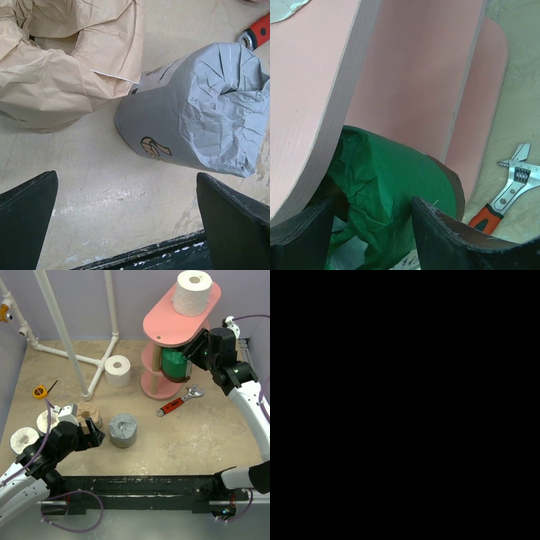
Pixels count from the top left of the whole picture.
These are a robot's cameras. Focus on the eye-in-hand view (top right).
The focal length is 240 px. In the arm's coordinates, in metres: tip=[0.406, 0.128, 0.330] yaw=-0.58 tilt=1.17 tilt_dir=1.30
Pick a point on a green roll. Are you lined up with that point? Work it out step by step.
Green roll: pixel (384, 174)
Spot straight below the gripper: (370, 198)
Gap right in the image ≈ 0.019 m
Gap up in the image ≈ 0.010 m
Image right, in the arm's axes = (cos(yaw), sin(yaw)) = (cos(-0.58), sin(-0.58)) = (0.836, -0.548)
Image up, in the arm's axes = (-sin(yaw), cos(yaw)) = (0.548, 0.836)
Move = gap right × image right + gap up × image up = 0.019 × (0.836, -0.548) + 0.010 × (0.548, 0.836) = (0.021, -0.002) m
Target = tip + move = (0.406, 0.128) + (0.021, -0.002) = (0.427, 0.126) m
Distance to move = √(0.021² + (-0.002)²) = 0.021 m
Lined up (within 0.02 m)? 0.021 ≥ 0.02, so no
